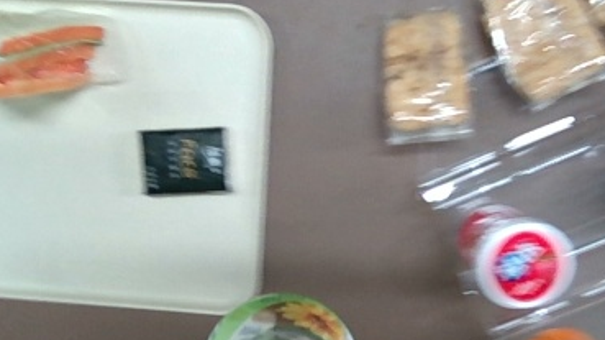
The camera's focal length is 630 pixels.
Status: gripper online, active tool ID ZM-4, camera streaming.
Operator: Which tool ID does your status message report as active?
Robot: The active tool ID is ZM-4.
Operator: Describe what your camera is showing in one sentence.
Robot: A pale tray holding a wrapped sandwich-like item and a small black packet sits on a brown surface, with clear-wrapped tan snacks, a red container with a white-rimmed lid and clear plastic packaging to its right.
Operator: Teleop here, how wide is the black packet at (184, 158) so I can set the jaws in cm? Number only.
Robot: 7.0
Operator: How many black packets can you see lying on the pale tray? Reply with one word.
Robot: One
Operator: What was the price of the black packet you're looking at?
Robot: Can't tell from the photo.
